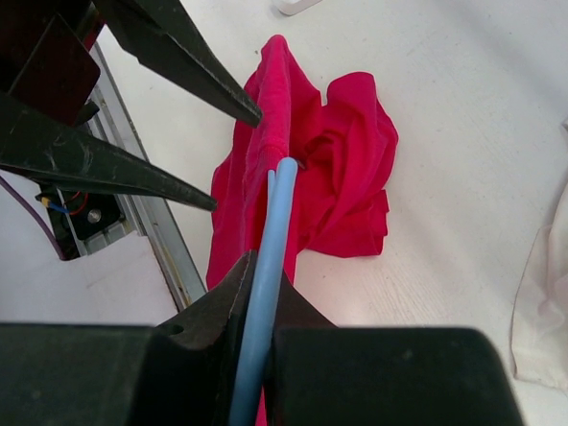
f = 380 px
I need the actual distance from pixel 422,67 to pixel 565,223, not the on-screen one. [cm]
Approximately 25.4 cm
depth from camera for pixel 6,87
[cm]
Approximately 13.0 cm
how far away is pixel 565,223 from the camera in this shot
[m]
Approximately 0.398 m
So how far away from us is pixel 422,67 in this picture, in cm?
Approximately 50.1 cm
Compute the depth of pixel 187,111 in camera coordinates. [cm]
Approximately 53.6 cm
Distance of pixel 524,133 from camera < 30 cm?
No
